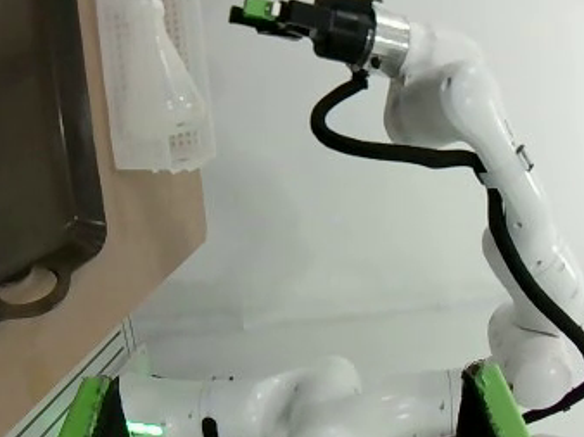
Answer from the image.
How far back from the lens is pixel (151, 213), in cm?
83.5 centimeters
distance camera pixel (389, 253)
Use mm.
1741 millimeters
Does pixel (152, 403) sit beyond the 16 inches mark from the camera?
yes
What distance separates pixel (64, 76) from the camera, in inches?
23.0 inches
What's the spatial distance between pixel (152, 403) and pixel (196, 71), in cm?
52.1 centimeters
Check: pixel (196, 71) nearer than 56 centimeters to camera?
no
